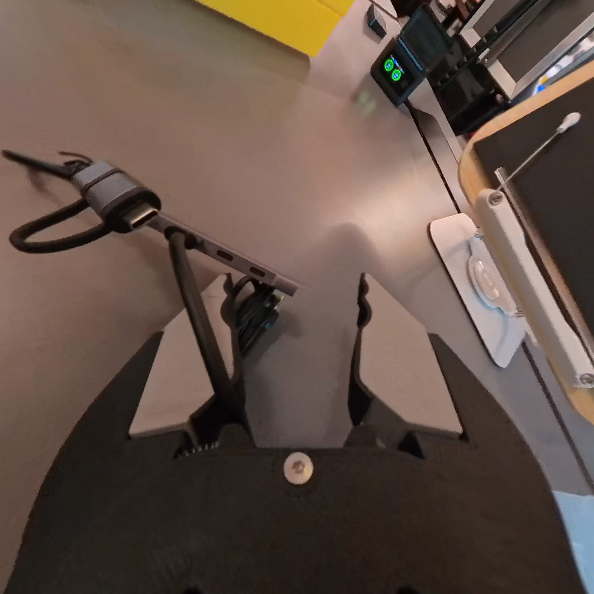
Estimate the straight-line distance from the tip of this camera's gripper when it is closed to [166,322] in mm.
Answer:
82

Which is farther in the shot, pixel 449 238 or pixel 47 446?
pixel 449 238

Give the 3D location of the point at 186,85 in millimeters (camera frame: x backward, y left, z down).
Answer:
(-205, 91, -174)

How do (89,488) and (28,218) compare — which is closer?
(89,488)

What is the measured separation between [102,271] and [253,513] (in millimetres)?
147

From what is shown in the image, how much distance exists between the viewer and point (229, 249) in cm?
12.1

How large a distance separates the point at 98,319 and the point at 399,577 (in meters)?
0.15

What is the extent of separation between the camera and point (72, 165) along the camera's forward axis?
140mm

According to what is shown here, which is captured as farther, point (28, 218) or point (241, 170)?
point (241, 170)

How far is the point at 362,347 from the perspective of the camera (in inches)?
3.30

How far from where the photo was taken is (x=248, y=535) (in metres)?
0.04

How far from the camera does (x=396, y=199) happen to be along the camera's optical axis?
33.3 cm

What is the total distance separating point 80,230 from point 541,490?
205mm

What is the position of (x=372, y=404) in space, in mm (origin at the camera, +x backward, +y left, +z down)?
(-68, -21, 29)

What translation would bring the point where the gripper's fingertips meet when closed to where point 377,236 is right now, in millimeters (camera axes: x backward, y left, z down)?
(-132, -93, -54)

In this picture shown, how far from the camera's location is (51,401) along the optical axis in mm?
113

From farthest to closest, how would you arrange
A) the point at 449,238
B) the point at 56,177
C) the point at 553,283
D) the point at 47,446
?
the point at 449,238, the point at 553,283, the point at 56,177, the point at 47,446

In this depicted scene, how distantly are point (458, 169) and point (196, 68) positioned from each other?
0.910ft

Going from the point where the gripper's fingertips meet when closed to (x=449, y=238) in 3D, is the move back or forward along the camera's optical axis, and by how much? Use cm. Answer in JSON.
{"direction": "forward", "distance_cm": 22.1}

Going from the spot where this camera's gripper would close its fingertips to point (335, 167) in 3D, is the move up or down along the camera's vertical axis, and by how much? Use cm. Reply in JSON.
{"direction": "up", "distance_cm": 13.3}

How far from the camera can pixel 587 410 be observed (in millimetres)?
249

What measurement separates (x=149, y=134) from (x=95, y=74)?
4.8cm

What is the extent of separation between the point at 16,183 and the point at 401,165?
41.1 cm

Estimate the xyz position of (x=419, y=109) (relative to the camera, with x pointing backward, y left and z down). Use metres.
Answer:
(-0.486, -0.239, -0.366)

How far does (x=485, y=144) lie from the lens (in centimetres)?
25.6

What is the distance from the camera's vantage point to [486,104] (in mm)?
1656

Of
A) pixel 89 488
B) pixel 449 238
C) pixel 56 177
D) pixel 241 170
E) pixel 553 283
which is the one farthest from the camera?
pixel 449 238
